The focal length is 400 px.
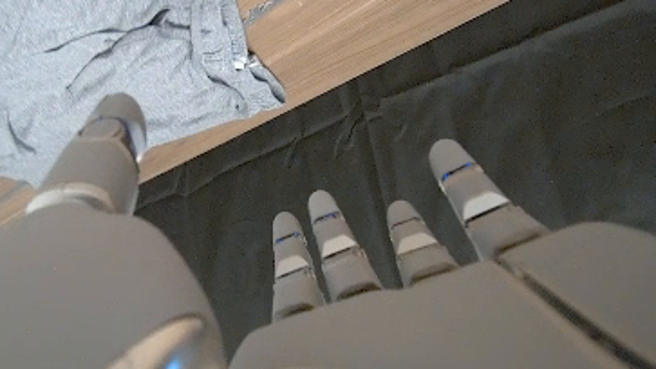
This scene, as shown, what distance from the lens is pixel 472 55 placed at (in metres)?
0.547

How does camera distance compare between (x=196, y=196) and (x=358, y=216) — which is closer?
(x=358, y=216)

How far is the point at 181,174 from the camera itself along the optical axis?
77.6 cm

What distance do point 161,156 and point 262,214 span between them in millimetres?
212

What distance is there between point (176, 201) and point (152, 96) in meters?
0.382

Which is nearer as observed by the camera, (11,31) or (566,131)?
(11,31)

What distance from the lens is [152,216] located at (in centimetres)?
81.6

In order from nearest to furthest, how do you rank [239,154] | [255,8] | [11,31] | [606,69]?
[11,31]
[255,8]
[606,69]
[239,154]

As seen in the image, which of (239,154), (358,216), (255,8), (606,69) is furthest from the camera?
(239,154)

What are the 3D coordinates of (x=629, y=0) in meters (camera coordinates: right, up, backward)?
(0.293, 0.169, -0.485)

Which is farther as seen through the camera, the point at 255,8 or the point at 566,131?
the point at 566,131

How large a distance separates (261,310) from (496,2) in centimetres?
51.3

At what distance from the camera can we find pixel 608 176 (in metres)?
0.483

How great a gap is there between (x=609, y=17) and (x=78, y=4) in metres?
0.516

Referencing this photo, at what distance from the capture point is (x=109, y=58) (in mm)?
338

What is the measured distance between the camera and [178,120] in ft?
1.691

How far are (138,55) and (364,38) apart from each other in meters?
0.267

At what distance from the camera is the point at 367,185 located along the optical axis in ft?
1.953

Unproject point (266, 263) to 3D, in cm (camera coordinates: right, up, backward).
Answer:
(-10.8, -12.3, -66.7)

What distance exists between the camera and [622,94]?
19.02 inches

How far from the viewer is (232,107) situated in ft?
1.736

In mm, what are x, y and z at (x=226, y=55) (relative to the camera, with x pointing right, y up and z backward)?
(-103, 118, -390)

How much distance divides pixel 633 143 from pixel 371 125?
0.893ft
